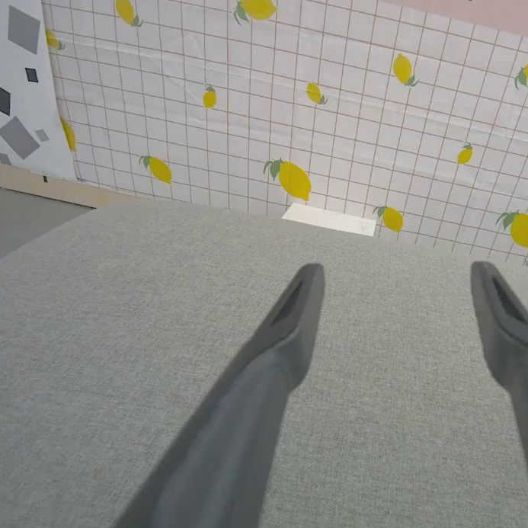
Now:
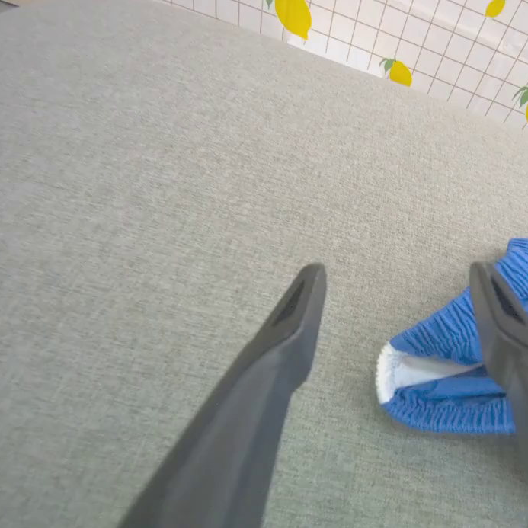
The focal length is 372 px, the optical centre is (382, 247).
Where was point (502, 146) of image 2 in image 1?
hidden
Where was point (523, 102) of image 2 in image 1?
[506, 225]
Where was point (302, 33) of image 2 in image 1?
[304, 196]
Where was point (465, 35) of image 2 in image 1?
[444, 179]
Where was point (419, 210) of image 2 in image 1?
[423, 365]
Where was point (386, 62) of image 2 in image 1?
[379, 209]
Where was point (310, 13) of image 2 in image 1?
[309, 180]
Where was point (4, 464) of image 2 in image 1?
out of view
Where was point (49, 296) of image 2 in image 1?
[102, 504]
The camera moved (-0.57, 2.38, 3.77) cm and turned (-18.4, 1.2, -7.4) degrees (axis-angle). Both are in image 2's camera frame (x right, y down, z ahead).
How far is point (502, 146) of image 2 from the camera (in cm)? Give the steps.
In image 1: hidden, so can't triangulate
Estimated depth: about 34.4 cm
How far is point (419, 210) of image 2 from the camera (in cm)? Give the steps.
In image 1: (423, 365)
Lens distortion: small
Corrected for the turn = (423, 365) rotated by (18.4, -1.2, 7.4) degrees = (406, 246)
Parallax in y = 246 - 210 = 36 px
Pixels from centre = 246 - 247 = -1 px
Depth = (focal length * move down - pixels from centre * move ahead) / parallax = (372 * 2.38 - (-1) * 3.77) / 36 = (885.36 - (-3.77)) / 36 = 889.13 / 36 = 24.7 cm
